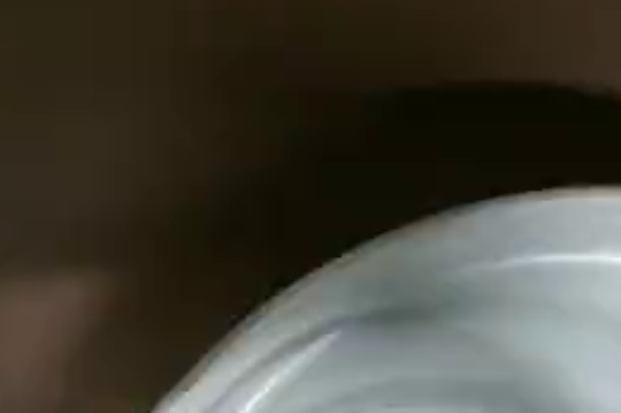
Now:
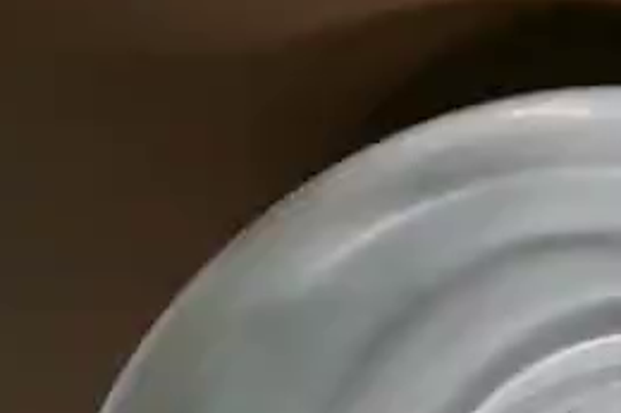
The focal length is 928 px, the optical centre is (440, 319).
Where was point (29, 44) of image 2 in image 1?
out of view
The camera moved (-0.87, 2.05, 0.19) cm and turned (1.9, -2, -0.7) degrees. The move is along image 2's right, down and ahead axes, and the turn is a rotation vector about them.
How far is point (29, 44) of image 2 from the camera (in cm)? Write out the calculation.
Match in image 1: out of view, so can't triangulate
Depth ≈ 14.7 cm
